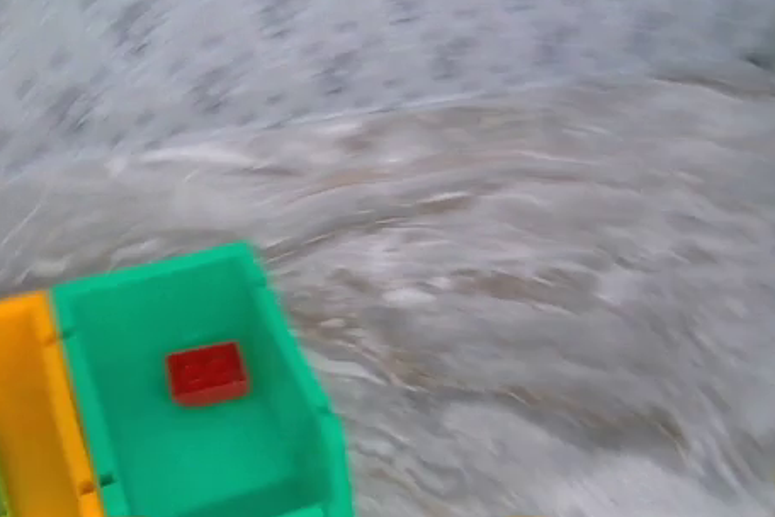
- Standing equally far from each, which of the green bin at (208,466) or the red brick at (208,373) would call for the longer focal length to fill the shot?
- The red brick
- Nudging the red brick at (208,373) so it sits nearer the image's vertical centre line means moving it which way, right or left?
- Right
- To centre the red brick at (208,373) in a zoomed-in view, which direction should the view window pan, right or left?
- Left
